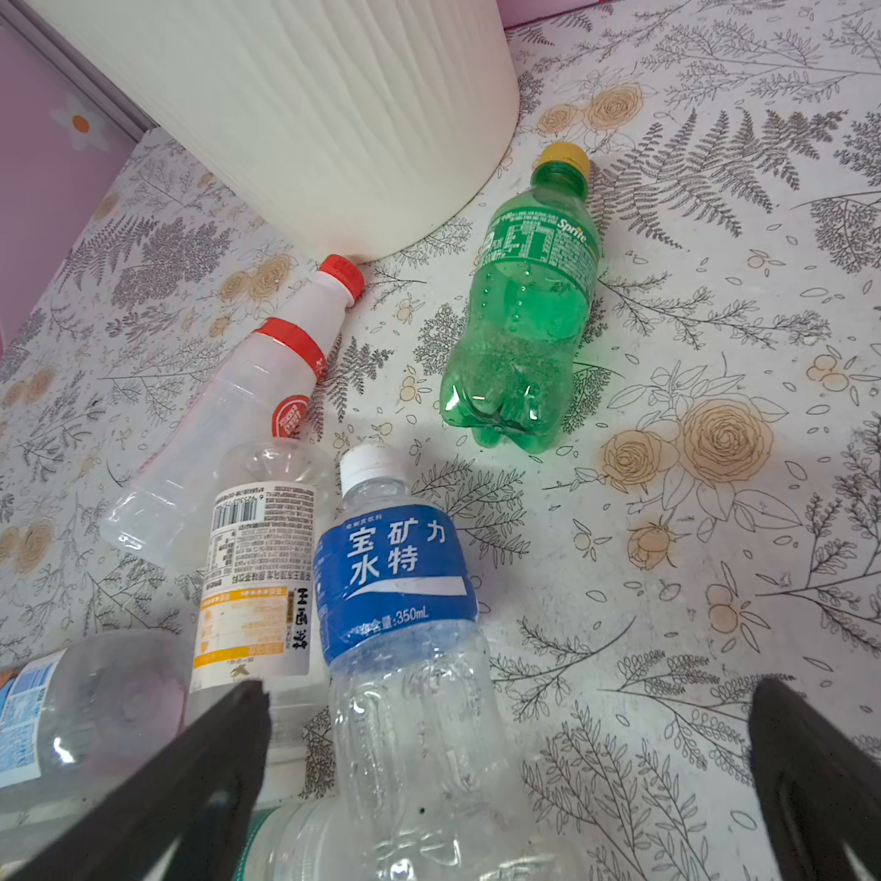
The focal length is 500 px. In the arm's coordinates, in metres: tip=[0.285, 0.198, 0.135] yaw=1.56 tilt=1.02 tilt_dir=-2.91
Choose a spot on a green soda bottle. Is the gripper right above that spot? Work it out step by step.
Green soda bottle: at (505, 396)
Going straight down, the gripper lands at: (616, 714)
Offset right in the picture ≈ -0.026 m
Offset up in the picture ≈ 0.115 m
Picture right, in the arm's axes = (cos(yaw), sin(yaw)) = (cos(1.56), sin(1.56)) = (0.011, 1.000)
Picture up, in the arm's axes = (-sin(yaw), cos(yaw)) = (-1.000, 0.011)
Move = offset right × picture right + offset up × picture up = -0.026 × (0.011, 1.000) + 0.115 × (-1.000, 0.011) = (-0.115, -0.025) m
New position = tip + move = (0.285, 0.198) + (-0.115, -0.025) = (0.170, 0.173) m
Distance to move = √((-0.115)² + (-0.025)²) = 0.118 m
Lined up (within 0.02 m)? 0.118 ≥ 0.02, so no
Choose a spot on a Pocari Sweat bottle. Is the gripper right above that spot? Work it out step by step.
Pocari Sweat bottle: at (426, 769)
Going straight down, the gripper lands at: (616, 714)
Offset right in the picture ≈ -0.053 m
Offset up in the picture ≈ -0.015 m
Picture right, in the arm's axes = (cos(yaw), sin(yaw)) = (cos(1.56), sin(1.56)) = (0.011, 1.000)
Picture up, in the arm's axes = (-sin(yaw), cos(yaw)) = (-1.000, 0.011)
Move = offset right × picture right + offset up × picture up = -0.053 × (0.011, 1.000) + (-0.015) × (-1.000, 0.011) = (0.014, -0.053) m
New position = tip + move = (0.285, 0.198) + (0.014, -0.053) = (0.299, 0.145) m
Distance to move = √(0.014² + (-0.053)²) = 0.055 m
Lined up (within 0.02 m)? 0.055 ≥ 0.02, so no
